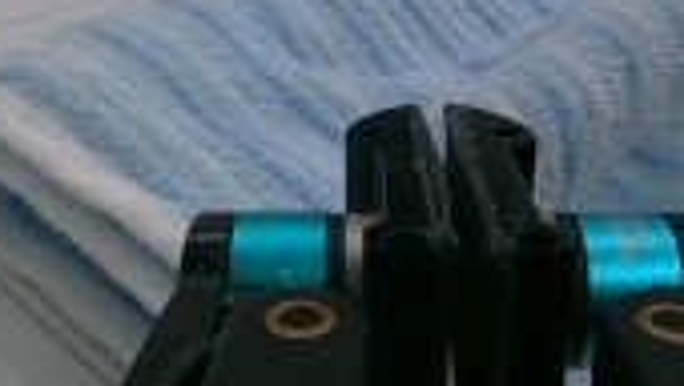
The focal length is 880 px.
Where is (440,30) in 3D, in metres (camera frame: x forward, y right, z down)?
(0.208, 0.024, -0.039)

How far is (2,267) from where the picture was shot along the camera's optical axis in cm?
14.1

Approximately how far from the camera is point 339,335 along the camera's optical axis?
0.070m

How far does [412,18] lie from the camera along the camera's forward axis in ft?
0.676

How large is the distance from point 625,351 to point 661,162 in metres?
0.155

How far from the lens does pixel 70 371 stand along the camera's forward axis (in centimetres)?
13.4

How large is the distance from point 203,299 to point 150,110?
8.7 cm

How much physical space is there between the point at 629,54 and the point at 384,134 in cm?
10.1

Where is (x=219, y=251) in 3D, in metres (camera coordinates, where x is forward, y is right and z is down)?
(0.085, -0.012, 0.006)

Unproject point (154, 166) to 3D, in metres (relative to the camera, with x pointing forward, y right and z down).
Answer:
(0.149, -0.032, -0.005)

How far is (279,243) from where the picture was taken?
8.4 cm

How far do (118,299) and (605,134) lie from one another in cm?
10.1

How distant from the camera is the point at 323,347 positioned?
0.069 m

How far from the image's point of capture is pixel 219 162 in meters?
0.162

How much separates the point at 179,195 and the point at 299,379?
0.086 metres

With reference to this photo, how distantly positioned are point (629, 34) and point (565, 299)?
124 mm

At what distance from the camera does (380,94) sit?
19.2 centimetres

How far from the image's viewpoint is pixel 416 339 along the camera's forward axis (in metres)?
0.081
